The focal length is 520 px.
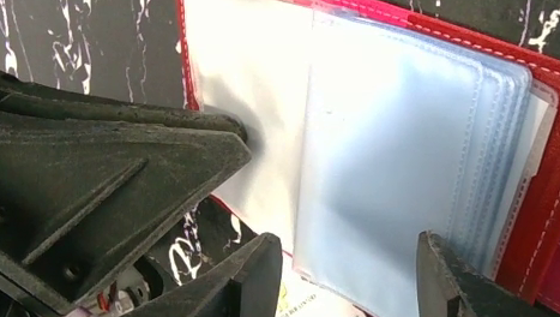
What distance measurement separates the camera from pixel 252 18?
0.174 m

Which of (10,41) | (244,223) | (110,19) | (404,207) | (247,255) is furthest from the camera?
(10,41)

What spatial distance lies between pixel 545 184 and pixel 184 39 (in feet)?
0.481

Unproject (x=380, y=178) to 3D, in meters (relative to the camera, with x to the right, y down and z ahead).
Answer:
(0.029, 0.006, 0.149)

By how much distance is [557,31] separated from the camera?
0.365ft

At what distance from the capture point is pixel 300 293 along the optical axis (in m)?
0.214

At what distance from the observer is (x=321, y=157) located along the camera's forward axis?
0.535 feet

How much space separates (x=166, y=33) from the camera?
0.239m

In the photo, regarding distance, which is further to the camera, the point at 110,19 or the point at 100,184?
the point at 110,19

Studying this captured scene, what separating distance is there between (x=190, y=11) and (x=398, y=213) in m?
0.103

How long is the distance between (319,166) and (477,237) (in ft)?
0.181

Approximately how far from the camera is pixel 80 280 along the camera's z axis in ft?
0.624

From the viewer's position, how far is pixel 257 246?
132 millimetres

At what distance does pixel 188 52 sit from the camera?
0.678ft

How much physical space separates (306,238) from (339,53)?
69mm

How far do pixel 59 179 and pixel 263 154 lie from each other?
66 mm

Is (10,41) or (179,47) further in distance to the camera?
(10,41)

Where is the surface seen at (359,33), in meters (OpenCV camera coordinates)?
(0.022, -0.034, 0.141)

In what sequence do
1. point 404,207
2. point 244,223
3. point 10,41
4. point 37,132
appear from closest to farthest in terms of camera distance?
1. point 404,207
2. point 37,132
3. point 244,223
4. point 10,41

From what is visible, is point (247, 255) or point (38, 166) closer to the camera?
point (247, 255)

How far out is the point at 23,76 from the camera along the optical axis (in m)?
0.395

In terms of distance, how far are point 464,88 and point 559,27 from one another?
25 millimetres

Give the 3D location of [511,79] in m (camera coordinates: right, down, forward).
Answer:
(0.053, -0.018, 0.114)
